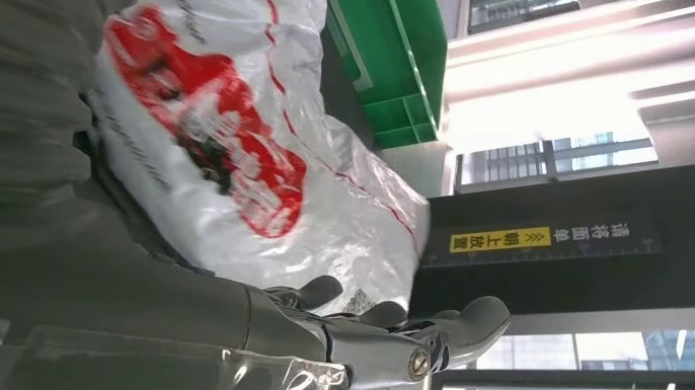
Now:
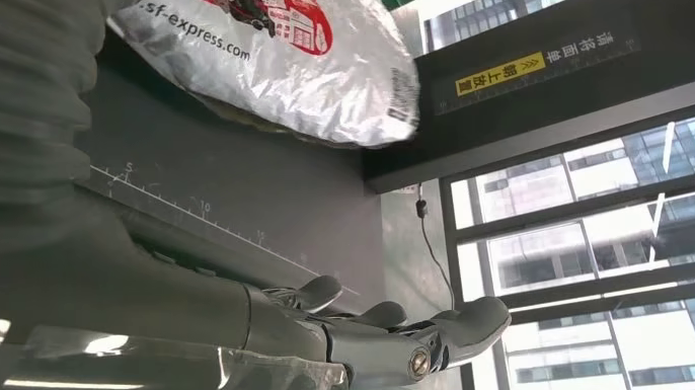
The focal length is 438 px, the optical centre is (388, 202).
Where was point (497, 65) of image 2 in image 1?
[500, 229]
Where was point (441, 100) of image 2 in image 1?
[432, 252]
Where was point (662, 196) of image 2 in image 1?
[672, 386]
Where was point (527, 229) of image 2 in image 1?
[523, 387]
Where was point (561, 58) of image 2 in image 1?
[570, 239]
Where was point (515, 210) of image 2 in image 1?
[514, 359]
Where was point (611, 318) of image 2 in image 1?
out of view
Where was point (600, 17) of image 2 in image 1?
[618, 206]
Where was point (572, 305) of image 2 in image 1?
out of view
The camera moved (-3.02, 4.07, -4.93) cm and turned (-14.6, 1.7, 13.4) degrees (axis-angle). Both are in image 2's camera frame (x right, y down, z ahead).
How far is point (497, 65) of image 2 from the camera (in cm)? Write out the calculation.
Same point in image 1: (500, 229)
Lens distortion: small
Corrected for the turn = (500, 229) rotated by (14.6, -1.7, -13.4) degrees = (479, 92)
Disparity in y = 92 - 65 = 27 px
Pixels from centre = 92 - 202 = -110 px
Depth = (focal length · move down - pixels from centre · move ahead) / disparity = (438 · 4.07 - (-110) · (-4.93)) / 27 = (1782.66 - 542.3) / 27 = 1240.36 / 27 = 45.9 cm
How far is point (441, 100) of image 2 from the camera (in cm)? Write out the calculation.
Same point in image 1: (432, 252)
Lens distortion: small
Corrected for the turn = (432, 252) rotated by (14.6, -1.7, -13.4) degrees = (417, 131)
Disparity in y = 131 - 100 = 31 px
Pixels from centre = 131 - 202 = -71 px
Depth = (focal length · move down - pixels from centre · move ahead) / disparity = (438 · 4.07 - (-71) · (-4.93)) / 31 = (1782.66 - 350.03) / 31 = 1432.63 / 31 = 46.2 cm
